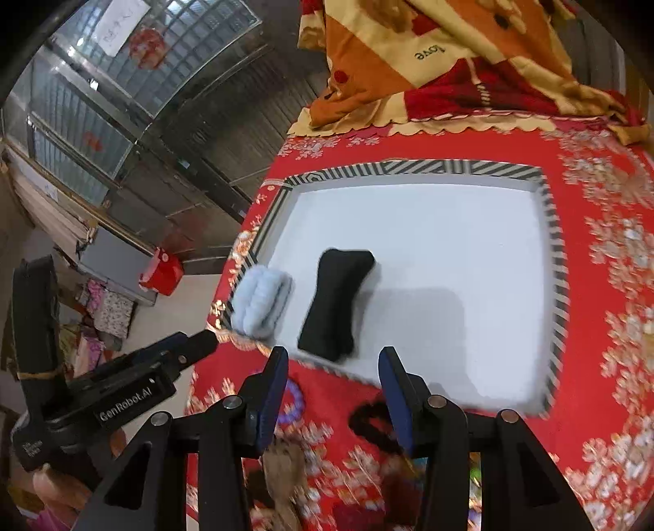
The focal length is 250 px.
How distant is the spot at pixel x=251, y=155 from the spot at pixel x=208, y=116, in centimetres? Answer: 24.7
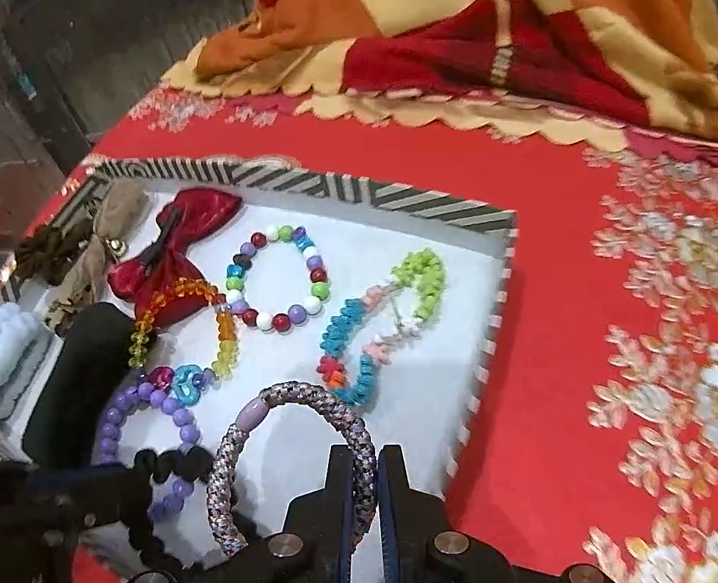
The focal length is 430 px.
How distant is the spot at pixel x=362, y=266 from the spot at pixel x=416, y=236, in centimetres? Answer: 3.7
